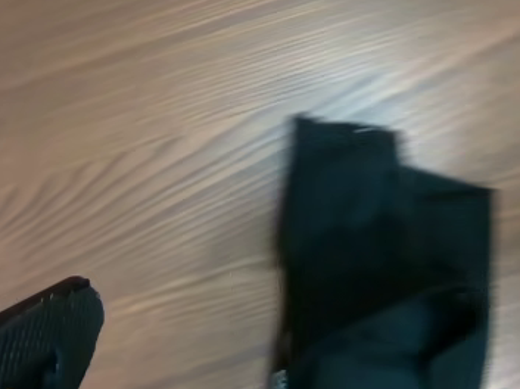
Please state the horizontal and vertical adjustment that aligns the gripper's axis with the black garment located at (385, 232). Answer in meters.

0.051 m right and 0.180 m down

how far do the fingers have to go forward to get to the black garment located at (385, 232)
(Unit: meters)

0.258 m

